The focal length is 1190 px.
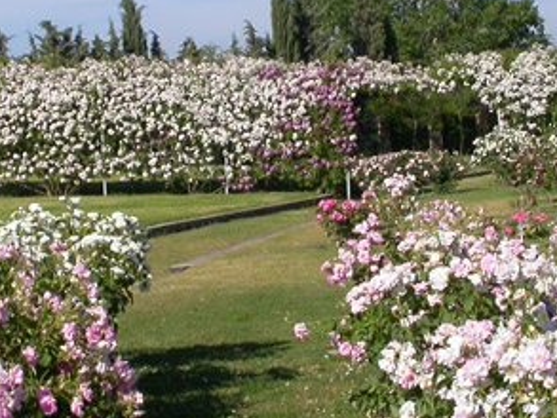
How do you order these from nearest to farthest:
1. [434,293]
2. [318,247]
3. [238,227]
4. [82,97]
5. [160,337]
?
[434,293] → [160,337] → [318,247] → [238,227] → [82,97]

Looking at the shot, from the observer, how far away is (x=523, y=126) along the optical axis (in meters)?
30.7

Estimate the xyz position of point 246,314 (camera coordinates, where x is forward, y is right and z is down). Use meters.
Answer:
(11.18, -0.30, 0.98)

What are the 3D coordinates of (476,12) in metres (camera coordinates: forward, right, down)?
(65.35, 10.96, -10.90)

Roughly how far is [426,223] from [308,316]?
4.49 meters

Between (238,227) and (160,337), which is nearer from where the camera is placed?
(160,337)

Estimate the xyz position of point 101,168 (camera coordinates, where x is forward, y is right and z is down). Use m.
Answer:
(25.58, -3.83, -0.89)

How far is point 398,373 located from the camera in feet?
13.5

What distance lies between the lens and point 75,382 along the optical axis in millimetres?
5245

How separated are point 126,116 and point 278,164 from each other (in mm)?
3459

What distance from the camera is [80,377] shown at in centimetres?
530

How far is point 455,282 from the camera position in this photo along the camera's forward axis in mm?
5314

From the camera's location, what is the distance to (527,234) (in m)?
7.78

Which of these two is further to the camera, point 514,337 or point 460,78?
point 460,78

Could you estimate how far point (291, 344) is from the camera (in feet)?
31.8

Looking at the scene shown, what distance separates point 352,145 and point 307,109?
1.25 m

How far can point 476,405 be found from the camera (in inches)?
131

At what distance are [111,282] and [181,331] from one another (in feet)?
10.1

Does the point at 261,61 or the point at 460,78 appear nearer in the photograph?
the point at 261,61

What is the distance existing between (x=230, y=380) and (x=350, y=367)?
88 centimetres

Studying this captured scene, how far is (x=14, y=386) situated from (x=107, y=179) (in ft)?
73.1

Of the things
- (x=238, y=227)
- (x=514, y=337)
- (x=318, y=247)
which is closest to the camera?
(x=514, y=337)

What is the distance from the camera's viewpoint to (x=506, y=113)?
31335mm
